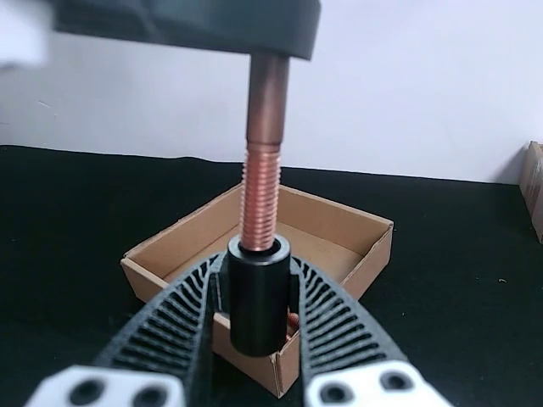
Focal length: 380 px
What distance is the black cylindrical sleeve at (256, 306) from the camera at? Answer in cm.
11.7
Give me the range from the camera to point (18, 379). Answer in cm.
26.1
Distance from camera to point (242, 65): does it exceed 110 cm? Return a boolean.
false
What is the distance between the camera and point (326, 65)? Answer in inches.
18.8
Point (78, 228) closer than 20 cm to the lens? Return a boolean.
false
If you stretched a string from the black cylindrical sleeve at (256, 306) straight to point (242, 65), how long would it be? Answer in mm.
434
